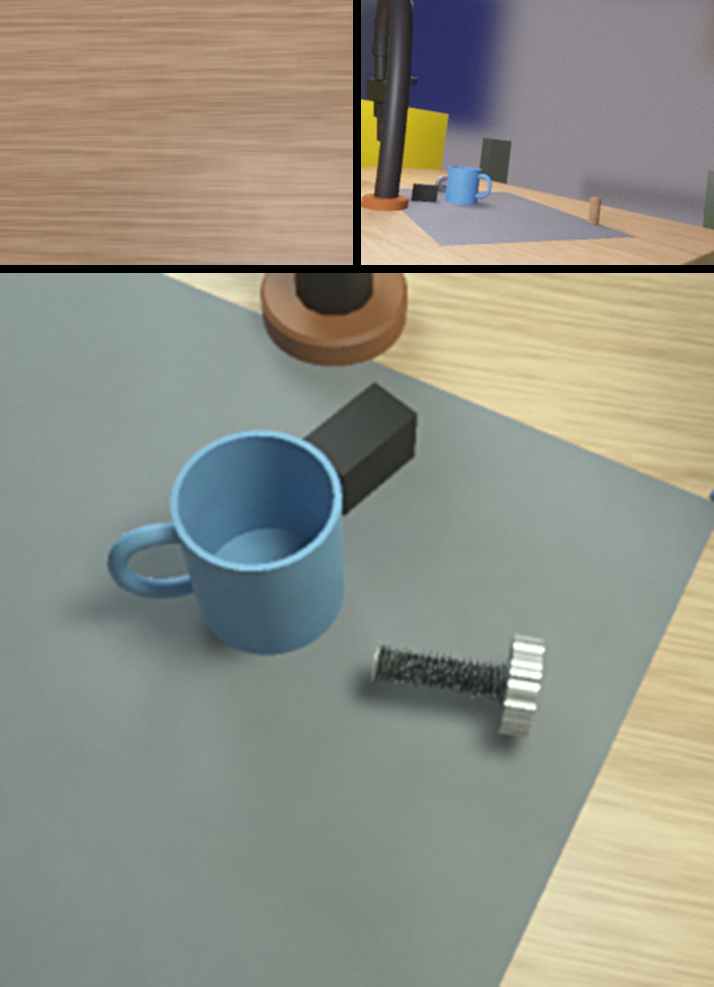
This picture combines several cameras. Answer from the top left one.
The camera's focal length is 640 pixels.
What's the camera's distance to the spot at 154,12? A rough figure will do.
Answer:
307 mm
How far does the spot at 324,136 sit from the spot at 136,22? A rough figure will do.
Answer:
103 mm
camera to the spot at 222,116 distance pls
A rough figure will do.
Answer:
295 mm
